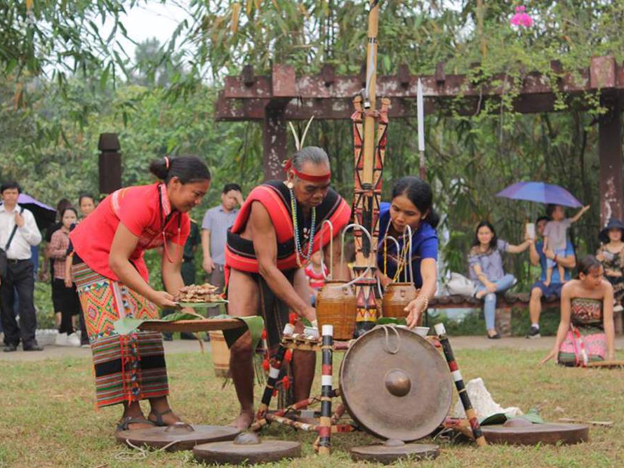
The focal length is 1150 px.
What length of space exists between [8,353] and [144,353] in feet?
18.9

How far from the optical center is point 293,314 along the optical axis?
6074 mm

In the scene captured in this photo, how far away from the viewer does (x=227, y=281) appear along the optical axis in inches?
247

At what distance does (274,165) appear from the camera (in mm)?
12633

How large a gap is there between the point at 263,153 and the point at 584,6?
13.5ft

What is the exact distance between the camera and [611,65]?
11.8m

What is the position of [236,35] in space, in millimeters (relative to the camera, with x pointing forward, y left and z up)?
(12431, 809, 2140)

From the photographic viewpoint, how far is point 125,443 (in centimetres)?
559

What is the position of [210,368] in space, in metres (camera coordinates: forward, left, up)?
(9.58, 0.84, -1.11)

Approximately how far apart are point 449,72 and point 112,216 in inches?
291

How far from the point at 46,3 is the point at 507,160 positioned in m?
7.49

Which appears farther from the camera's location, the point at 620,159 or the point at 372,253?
the point at 620,159

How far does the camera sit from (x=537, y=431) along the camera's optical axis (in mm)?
5514

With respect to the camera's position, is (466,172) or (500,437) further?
(466,172)

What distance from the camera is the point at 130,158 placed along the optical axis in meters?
27.5

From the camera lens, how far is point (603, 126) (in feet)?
42.9

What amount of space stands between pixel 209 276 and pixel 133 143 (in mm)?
14506

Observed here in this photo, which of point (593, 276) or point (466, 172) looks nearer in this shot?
point (593, 276)

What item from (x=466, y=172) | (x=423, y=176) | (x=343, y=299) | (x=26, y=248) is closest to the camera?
(x=343, y=299)

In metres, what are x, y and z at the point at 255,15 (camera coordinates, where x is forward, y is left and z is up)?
(12.81, 0.63, 2.42)

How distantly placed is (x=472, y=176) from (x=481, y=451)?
931cm

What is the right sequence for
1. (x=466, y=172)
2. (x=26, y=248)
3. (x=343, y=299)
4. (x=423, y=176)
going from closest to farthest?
(x=343, y=299)
(x=423, y=176)
(x=26, y=248)
(x=466, y=172)

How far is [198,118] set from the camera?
15393mm
